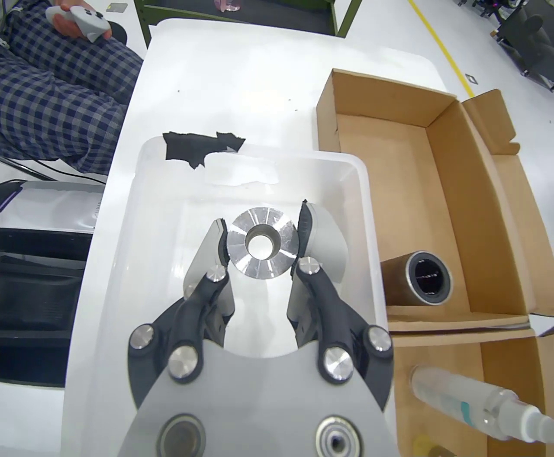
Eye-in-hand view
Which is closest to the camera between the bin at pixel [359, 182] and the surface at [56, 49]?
bin at pixel [359, 182]
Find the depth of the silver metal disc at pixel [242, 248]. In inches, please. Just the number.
4.4
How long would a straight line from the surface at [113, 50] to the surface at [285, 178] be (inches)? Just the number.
18.8
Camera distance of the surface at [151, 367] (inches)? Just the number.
2.4
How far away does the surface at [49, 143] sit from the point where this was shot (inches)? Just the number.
13.2
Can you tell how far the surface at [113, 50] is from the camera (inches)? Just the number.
15.4
